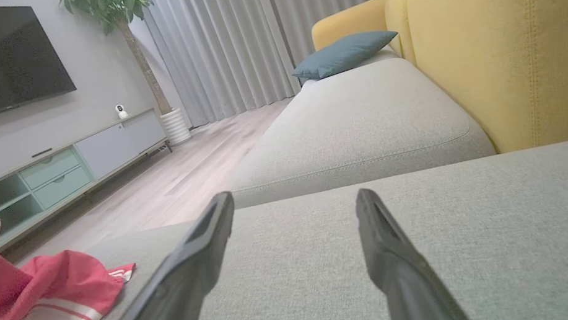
[request] Tell which is farther away: the spot at 214,266 or the spot at 152,124.
[reply] the spot at 152,124
[request] I want to know how far the spot at 99,53 is from the camera.
[reply] around 3.16 m
[request] the depth at the spot at 227,28?
[reply] around 3.71 m
[request] Tell me whether the spot at 12,113 is closer to the camera than the spot at 298,35. Yes or no?
[reply] yes
[request] how far away is the spot at 121,103 from the camera in this shot
[reply] around 3.25 m
[request] Tell me how far it is between the spot at 121,103 and the spot at 99,53.
[reply] around 0.53 m
[request] How much is the distance from the spot at 12,113 to the spot at 227,28?
[reply] around 2.31 m
